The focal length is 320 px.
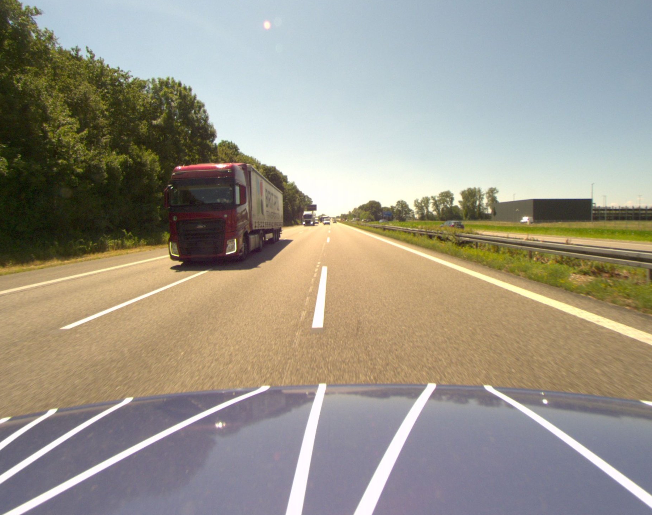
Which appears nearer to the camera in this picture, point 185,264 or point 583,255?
point 583,255

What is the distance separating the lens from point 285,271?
34.9 feet

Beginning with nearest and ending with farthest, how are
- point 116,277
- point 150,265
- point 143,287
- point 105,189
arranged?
point 143,287 < point 116,277 < point 150,265 < point 105,189

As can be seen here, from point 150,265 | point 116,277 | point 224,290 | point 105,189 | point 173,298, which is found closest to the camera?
point 173,298

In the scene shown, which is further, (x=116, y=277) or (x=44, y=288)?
(x=116, y=277)

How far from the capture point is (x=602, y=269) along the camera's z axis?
8.91m

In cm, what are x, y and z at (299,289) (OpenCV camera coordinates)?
(-66, 73, 790)

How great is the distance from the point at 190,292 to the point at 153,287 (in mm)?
1346

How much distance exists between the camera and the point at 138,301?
23.4ft

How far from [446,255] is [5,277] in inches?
628

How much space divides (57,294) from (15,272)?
6256 millimetres

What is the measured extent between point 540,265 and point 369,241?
1285 cm

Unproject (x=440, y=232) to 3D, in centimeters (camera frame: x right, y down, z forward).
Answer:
(645, -144, 1818)

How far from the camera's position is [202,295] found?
24.5 feet

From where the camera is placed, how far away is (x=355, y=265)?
445 inches

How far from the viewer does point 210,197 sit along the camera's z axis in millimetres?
13139

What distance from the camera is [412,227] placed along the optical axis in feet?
83.5

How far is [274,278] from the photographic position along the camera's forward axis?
30.4 feet

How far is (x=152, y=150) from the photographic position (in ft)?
97.0

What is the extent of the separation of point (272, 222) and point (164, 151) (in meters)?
17.7

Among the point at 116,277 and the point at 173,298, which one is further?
the point at 116,277

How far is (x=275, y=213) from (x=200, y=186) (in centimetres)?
1054

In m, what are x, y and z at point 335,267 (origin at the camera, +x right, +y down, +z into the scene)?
(0.29, 0.29, 11.06)
